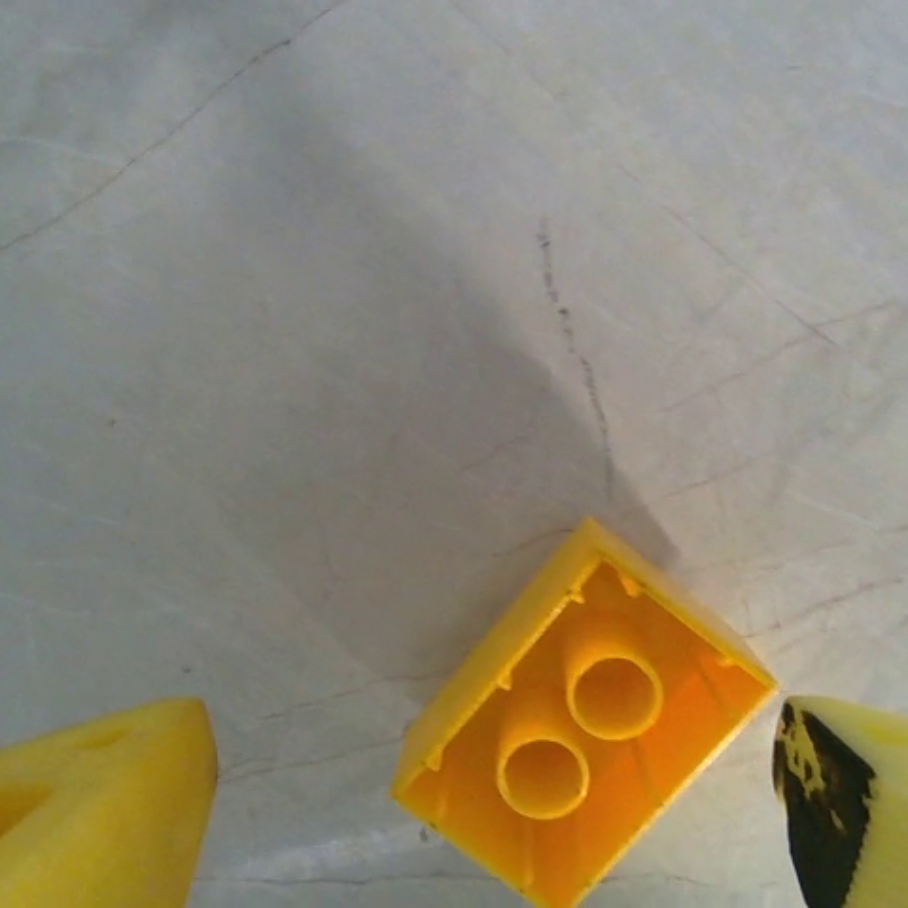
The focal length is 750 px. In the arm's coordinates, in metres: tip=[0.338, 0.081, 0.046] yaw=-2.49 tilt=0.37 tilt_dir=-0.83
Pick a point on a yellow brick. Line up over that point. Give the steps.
Yellow brick: at (576, 727)
Where the gripper would land: (495, 694)
Gap right in the picture ≈ 0.012 m
Gap up in the picture ≈ -0.008 m
Picture right, in the arm's axes = (cos(yaw), sin(yaw)) = (cos(-2.49), sin(-2.49)) = (-0.795, -0.606)
Picture up, in the arm's axes = (-sin(yaw), cos(yaw)) = (0.606, -0.795)
Move = gap right × picture right + gap up × picture up = 0.012 × (-0.795, -0.606) + (-0.008) × (0.606, -0.795) = (-0.014, -0.001) m
Goal = tip + move = (0.338, 0.081) + (-0.014, -0.001) = (0.324, 0.080) m
Distance to move = √((-0.014)² + (-0.001)²) = 0.014 m
Lined up before the move (within 0.02 m)? 0.014 < 0.02, so yes
